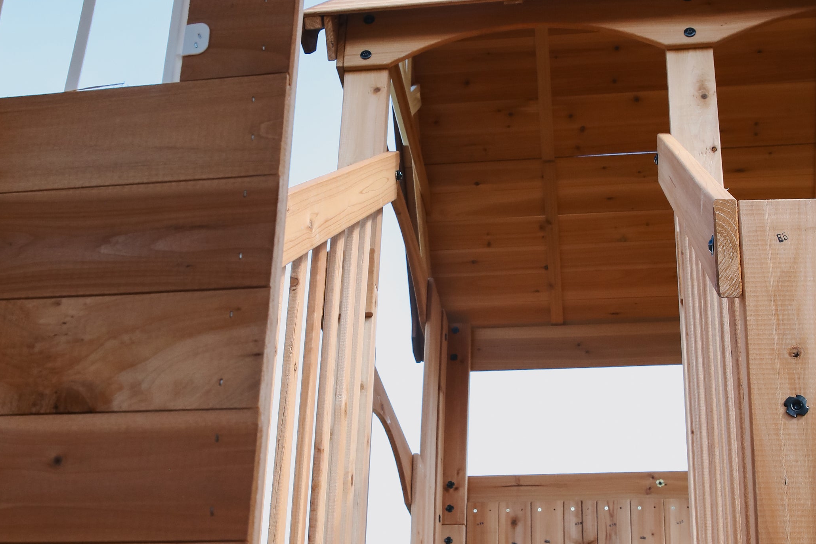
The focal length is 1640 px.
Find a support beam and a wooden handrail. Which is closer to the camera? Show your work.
Support beam: pixel (549, 176), depth: about 430.4 cm
Wooden handrail: pixel (703, 215), depth: about 206.7 cm
Compare the depths: 206.7 < 430.4
Closer to the camera: wooden handrail
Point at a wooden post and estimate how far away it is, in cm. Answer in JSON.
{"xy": [279, 524], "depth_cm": 228.5}
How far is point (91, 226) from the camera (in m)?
1.77
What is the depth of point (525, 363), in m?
4.94
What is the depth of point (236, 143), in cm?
178.2
